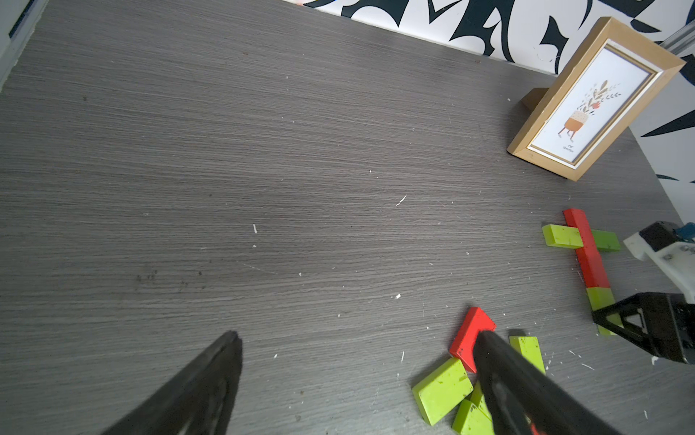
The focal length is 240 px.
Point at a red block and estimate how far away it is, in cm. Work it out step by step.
Location: (476, 322)
Edges: (462, 362), (483, 312)
Apparent span = sqrt((483 - 462)^2 + (362 - 312)^2) = 54 px
Physical span: about 5.9 cm
Distance from the camera = focal length * physical span / apparent span = 240 * 5.9 / 54 = 26.2 cm
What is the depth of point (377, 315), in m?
0.268
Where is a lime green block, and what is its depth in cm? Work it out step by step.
Location: (440, 392)
Edges: (419, 408), (466, 372)
Apparent span = sqrt((466 - 419)^2 + (408 - 372)^2) = 59 px
Physical span: about 6.1 cm
Distance from the camera = focal length * physical span / apparent span = 240 * 6.1 / 59 = 24.8 cm
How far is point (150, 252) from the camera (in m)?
0.230
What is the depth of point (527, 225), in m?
0.382
